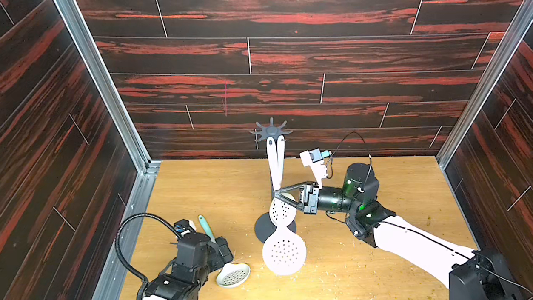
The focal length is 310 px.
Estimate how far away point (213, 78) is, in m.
0.965
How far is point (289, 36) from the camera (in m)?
0.862
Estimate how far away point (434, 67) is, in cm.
94.6
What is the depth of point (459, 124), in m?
1.091
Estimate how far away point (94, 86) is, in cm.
95.3
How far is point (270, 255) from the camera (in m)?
0.746
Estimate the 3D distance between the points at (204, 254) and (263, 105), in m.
0.581
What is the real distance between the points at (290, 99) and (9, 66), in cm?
71.0
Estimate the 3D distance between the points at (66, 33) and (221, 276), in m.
0.785
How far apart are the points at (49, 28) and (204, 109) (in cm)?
44.4
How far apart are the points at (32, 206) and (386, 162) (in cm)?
111.9
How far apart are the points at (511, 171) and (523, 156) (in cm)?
5.3
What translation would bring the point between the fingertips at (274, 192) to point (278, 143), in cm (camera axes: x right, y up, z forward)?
1.1, 11.4, -0.8
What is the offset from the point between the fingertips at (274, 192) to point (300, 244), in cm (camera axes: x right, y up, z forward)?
6.3, -12.3, 0.2
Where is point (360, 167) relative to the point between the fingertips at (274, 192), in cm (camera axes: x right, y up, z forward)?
18.2, 5.1, -8.2
